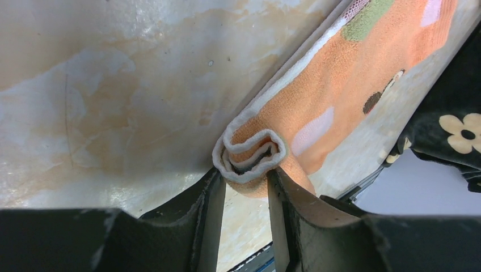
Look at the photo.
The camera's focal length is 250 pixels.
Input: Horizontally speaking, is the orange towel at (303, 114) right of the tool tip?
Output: Yep.
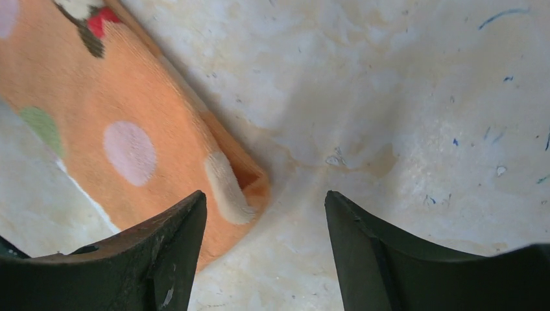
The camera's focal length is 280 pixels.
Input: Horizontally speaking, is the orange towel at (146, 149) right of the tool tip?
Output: Nope.
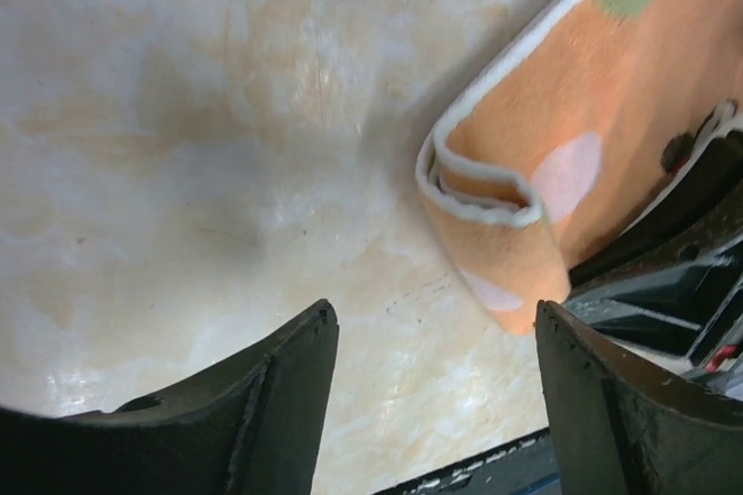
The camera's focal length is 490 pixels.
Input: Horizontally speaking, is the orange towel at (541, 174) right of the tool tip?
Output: Yep.
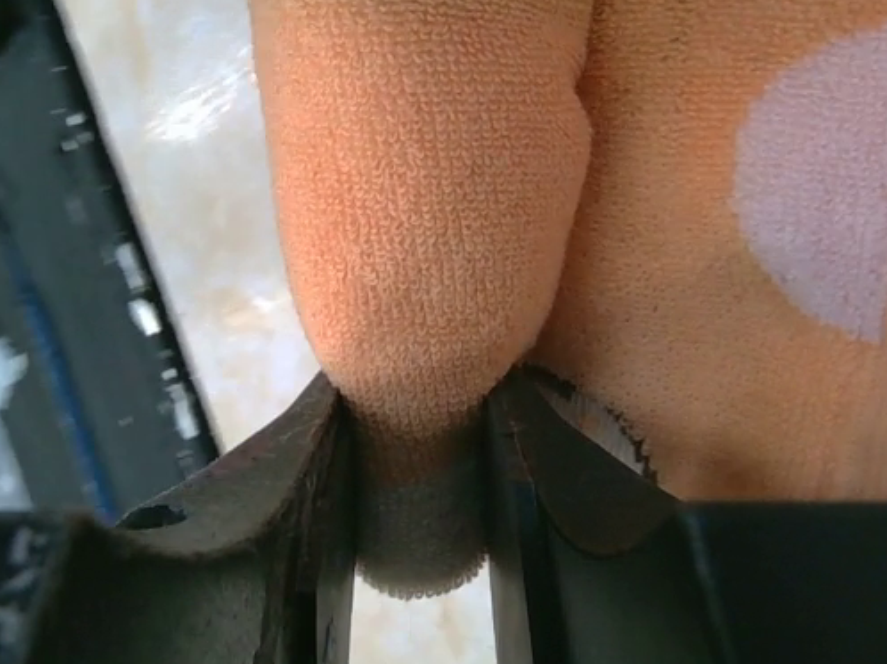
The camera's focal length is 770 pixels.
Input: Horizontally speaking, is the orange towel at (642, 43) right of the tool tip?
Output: Yep.
